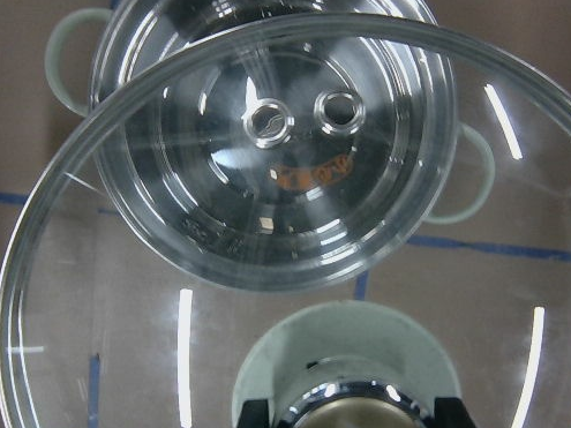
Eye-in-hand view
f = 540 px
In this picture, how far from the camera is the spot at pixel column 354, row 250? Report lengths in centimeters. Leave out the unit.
38.5

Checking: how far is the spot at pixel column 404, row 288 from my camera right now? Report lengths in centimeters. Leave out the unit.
49.9

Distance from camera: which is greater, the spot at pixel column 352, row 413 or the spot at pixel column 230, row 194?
spot at pixel column 230, row 194

